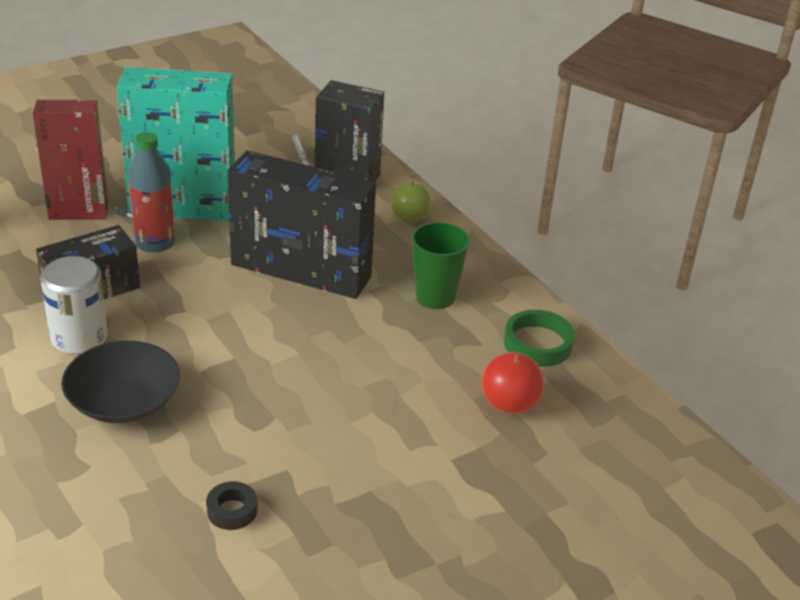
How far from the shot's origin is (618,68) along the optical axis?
9.119 ft

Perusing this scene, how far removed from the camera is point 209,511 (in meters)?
1.349

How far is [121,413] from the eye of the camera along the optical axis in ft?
4.870

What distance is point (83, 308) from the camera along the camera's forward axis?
1.528 metres

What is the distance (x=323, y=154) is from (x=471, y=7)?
7.742ft

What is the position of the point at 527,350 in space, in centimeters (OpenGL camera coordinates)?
(16.9, -6.7, -159.4)

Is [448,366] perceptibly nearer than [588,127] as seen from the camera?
Yes

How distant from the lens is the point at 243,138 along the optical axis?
2.028 meters

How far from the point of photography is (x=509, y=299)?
1.718 m

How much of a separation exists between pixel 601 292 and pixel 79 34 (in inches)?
75.81

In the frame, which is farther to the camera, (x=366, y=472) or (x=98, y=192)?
(x=98, y=192)

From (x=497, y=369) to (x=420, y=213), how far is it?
1.346ft

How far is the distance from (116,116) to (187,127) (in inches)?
14.98

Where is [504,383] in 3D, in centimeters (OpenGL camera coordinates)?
(12.9, -10.3, -148.5)

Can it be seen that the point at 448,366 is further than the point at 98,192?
No

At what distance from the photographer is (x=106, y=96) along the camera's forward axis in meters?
2.115

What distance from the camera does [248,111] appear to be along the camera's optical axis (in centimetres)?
210.2
